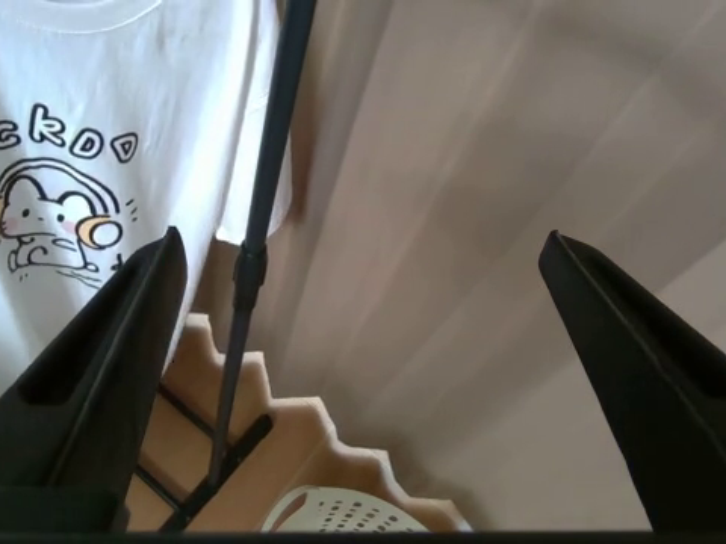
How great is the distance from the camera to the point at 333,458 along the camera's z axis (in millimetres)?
1173

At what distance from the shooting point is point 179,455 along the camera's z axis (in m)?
1.07

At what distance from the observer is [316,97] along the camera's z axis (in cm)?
66.4

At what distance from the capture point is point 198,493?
40.62 inches

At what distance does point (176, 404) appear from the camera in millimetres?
1130

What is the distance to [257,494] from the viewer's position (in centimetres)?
106.9
